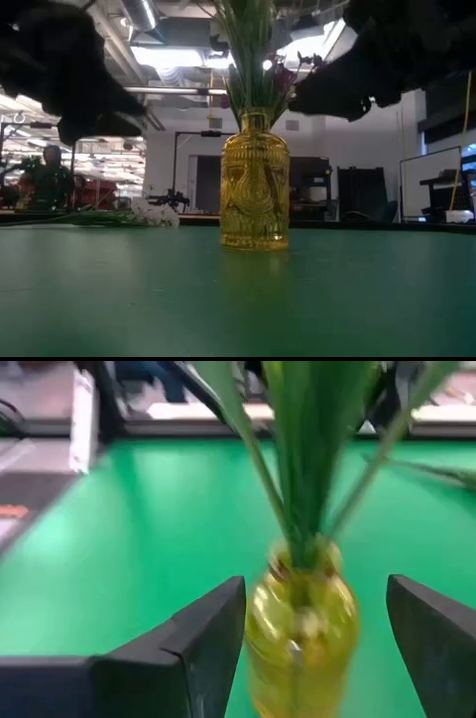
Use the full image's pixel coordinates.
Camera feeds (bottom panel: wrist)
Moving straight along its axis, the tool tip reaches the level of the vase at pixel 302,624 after 2.1 centimeters.
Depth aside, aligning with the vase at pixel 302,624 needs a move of 0.3 centimeters left and 2.7 centimeters down.
